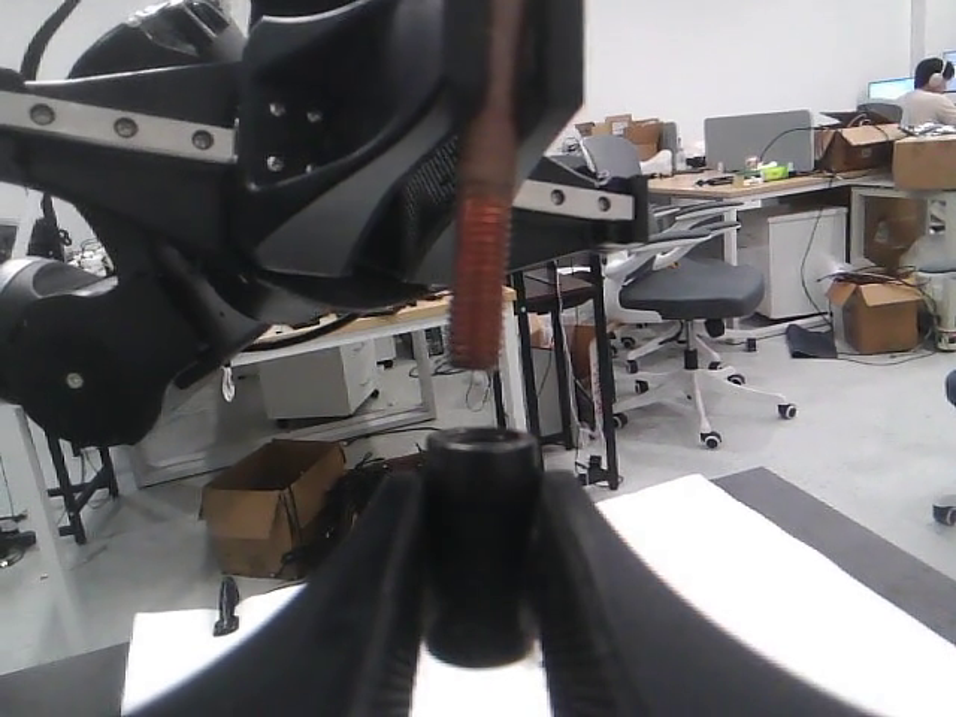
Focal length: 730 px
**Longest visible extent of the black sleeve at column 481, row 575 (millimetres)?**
Roughly 34 millimetres

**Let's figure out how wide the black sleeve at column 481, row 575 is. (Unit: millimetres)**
Roughly 15 millimetres

